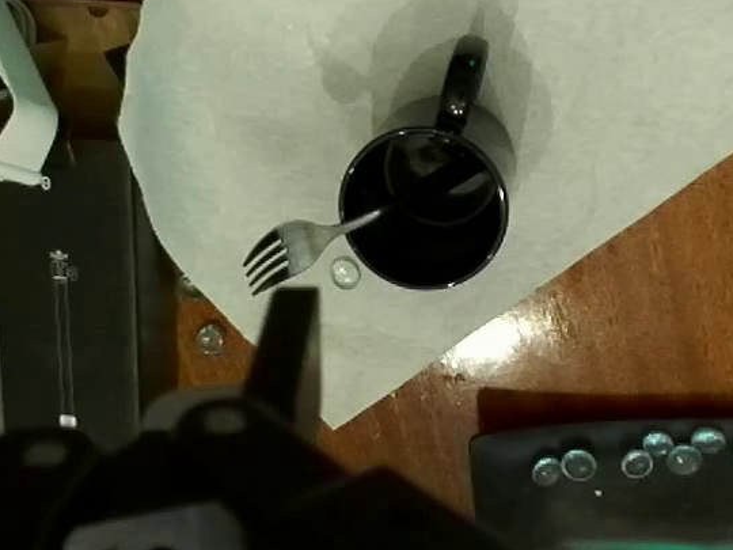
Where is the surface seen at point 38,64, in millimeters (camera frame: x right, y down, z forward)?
(-187, -121, 569)

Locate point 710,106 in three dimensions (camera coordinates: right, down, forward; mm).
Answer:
(185, -91, 526)

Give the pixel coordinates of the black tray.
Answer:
(504, 488)

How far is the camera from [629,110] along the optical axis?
0.534m

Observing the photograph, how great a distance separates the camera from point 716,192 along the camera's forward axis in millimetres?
541

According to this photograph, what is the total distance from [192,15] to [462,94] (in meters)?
0.175

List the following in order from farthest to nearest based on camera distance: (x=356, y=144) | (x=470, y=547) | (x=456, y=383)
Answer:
(x=456, y=383) > (x=356, y=144) > (x=470, y=547)

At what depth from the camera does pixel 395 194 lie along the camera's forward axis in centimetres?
51.6

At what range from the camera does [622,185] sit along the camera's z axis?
0.548m

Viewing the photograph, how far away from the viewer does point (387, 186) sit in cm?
50.8

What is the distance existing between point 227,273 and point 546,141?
0.676 ft

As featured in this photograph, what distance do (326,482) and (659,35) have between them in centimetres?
47.2

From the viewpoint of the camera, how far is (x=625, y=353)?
0.583m

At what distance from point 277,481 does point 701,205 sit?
485 millimetres

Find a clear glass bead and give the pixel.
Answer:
[346, 275]

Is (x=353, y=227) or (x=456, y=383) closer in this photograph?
(x=353, y=227)

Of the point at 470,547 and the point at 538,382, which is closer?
the point at 470,547

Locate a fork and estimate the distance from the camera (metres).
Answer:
[292,249], 0.463 metres

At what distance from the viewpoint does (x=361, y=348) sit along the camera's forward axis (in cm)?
61.0

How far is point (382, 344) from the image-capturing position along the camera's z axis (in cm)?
60.6
